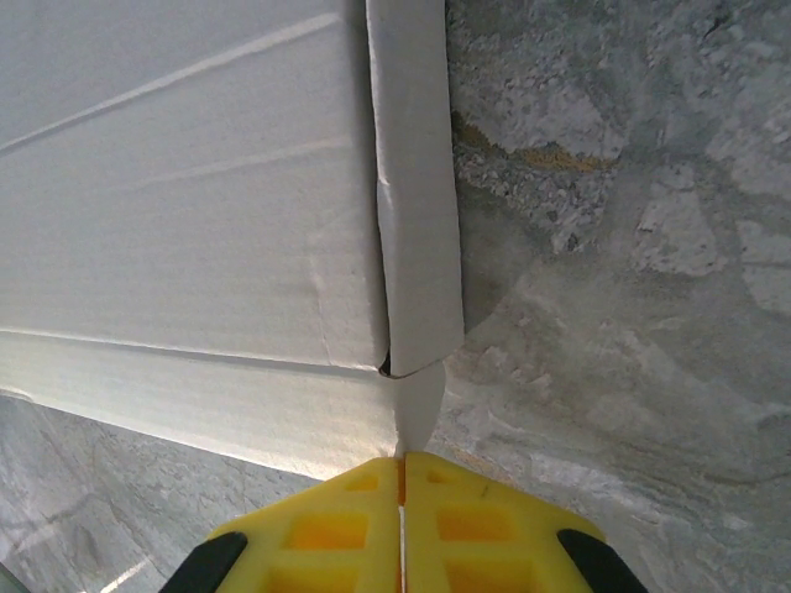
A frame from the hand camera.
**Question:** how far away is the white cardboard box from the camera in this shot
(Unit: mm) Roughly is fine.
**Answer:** 102

